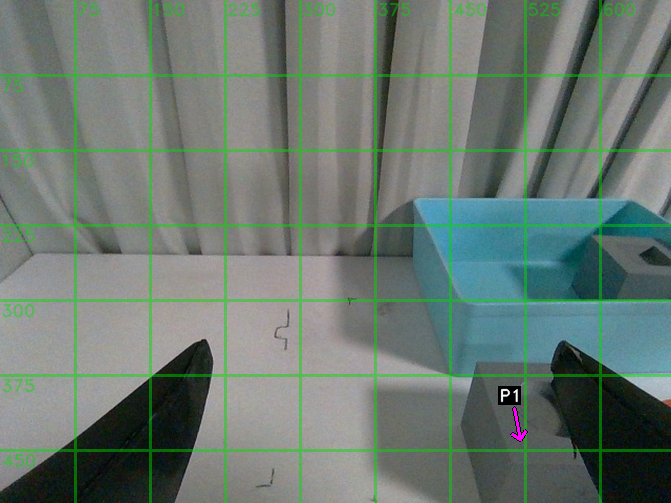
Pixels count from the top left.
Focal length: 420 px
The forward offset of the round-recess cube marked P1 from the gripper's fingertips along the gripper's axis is 10 cm.
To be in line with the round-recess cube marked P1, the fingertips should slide 12 cm right.
